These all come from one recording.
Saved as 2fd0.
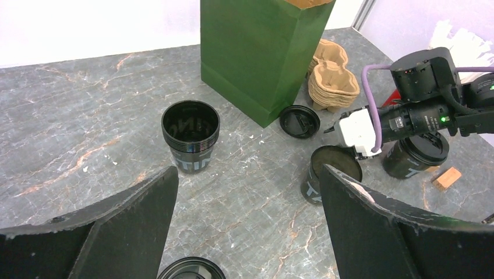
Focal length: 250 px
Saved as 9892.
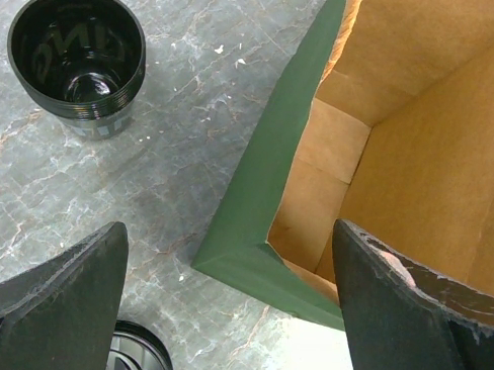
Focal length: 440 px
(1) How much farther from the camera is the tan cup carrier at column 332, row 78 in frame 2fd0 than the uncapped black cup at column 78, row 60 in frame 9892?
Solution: 25.1 centimetres
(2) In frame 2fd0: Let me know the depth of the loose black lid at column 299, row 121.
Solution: ~58.4 centimetres
